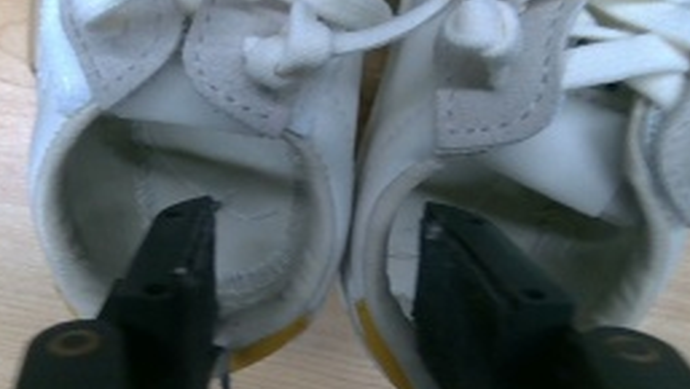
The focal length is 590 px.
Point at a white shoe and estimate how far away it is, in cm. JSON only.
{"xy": [205, 1], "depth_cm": 7.0}
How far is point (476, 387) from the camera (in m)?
0.082
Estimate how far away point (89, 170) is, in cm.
10.6
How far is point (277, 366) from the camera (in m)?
0.183
